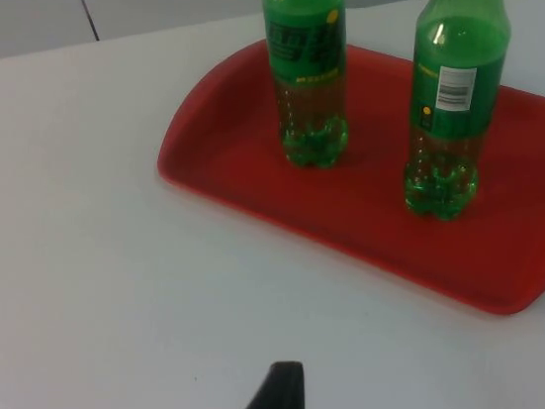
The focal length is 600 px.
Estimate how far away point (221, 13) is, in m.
0.72
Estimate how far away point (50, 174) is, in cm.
56.7
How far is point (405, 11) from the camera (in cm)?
72.4
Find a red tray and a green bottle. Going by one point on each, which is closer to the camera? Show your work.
Red tray: pixel (493, 258), depth: about 48.3 cm
Green bottle: pixel (462, 31), depth: about 38.2 cm
Comparison: 38.2 < 48.3
Closer to the camera: green bottle
